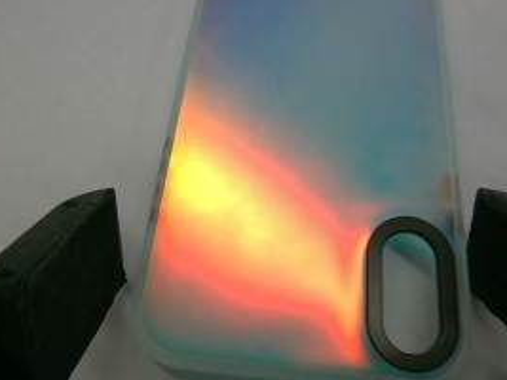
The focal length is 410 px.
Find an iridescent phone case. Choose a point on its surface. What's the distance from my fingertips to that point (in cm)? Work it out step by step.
Where the fingertips would meet: pixel (287, 206), depth ≈ 11.2 cm
Iridescent phone case: pixel (310, 151), depth ≈ 11.6 cm
Ahead = object depth - fingertip depth = 11.6 - 11.2 = 0.4 cm
Right of the fingertips ≈ 0.7 cm
Down from the fingertips ≈ -1.5 cm
Total distance = sqrt(ahead^2 + right^2 + down^2) = sqrt(0.4^2 + 0.7^2 + (-1.5)^2) = 1.7 cm
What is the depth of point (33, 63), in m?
0.132
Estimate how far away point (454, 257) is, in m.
0.100
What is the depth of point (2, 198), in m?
0.113
